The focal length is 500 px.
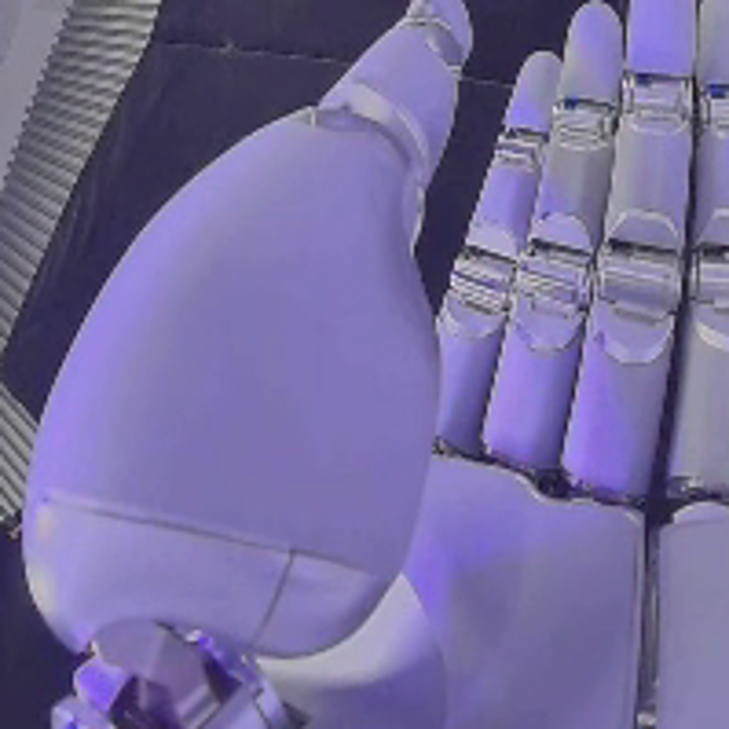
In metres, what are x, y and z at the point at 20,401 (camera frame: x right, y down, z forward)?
(-0.744, 0.111, 0.969)

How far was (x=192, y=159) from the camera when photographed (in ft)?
3.044

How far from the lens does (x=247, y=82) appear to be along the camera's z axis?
901 mm

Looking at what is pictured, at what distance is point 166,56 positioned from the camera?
100.8 centimetres

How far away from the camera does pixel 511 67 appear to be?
0.678 metres

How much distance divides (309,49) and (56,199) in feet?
2.639

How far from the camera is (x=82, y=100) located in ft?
3.810

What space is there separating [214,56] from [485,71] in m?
0.598

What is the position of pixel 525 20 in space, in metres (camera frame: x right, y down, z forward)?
(0.258, -0.420, 0.667)

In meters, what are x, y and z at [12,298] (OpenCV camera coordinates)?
(-0.966, -0.082, 1.193)

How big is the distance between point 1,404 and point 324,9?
1.151 m

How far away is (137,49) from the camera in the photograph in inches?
42.66

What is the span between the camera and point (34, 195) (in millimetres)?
1204

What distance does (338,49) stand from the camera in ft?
2.655

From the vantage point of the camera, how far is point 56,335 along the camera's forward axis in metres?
0.962
